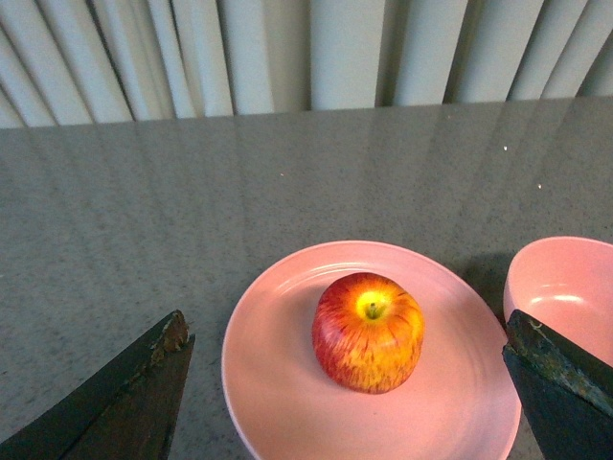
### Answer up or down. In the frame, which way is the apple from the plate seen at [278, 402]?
up

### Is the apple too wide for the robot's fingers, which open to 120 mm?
no

